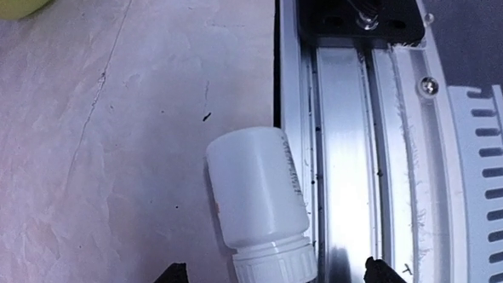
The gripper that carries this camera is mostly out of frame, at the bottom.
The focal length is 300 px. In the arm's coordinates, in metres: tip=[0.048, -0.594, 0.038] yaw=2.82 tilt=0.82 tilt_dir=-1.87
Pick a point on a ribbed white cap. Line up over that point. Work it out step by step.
Ribbed white cap: pixel (277, 272)
Going straight down, the gripper lands at: (277, 277)
Offset right in the image ≈ -0.001 m
Offset up in the image ≈ 0.002 m
Image right, in the arm's axes = (cos(yaw), sin(yaw)) = (cos(2.82), sin(2.82)) = (-0.949, 0.316)
Image up, in the arm's axes = (-sin(yaw), cos(yaw)) = (-0.316, -0.949)
Move = offset right · image right + offset up · image up = -0.001 · (-0.949, 0.316) + 0.002 · (-0.316, -0.949) = (0.000, -0.002) m
Target = tip + move = (0.048, -0.594) + (0.000, -0.002) = (0.048, -0.596) m
Length of the move = √(0.000² + (-0.002)²) = 0.002 m
Lined up before moving (within 0.02 m)? 0.002 < 0.02, so yes
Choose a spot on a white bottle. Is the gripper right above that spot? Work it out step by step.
White bottle: pixel (261, 210)
Going straight down, the gripper lands at: (277, 277)
Offset right in the image ≈ -0.005 m
Offset up in the image ≈ 0.024 m
Image right, in the arm's axes = (cos(yaw), sin(yaw)) = (cos(2.82), sin(2.82)) = (-0.949, 0.316)
Image up, in the arm's axes = (-sin(yaw), cos(yaw)) = (-0.316, -0.949)
Move = offset right · image right + offset up · image up = -0.005 · (-0.949, 0.316) + 0.024 · (-0.316, -0.949) = (-0.003, -0.024) m
Target = tip + move = (0.048, -0.594) + (-0.003, -0.024) = (0.045, -0.618) m
Length of the move = √((-0.003)² + (-0.024)²) = 0.024 m
Lined up (within 0.02 m)? 0.024 ≥ 0.02, so no
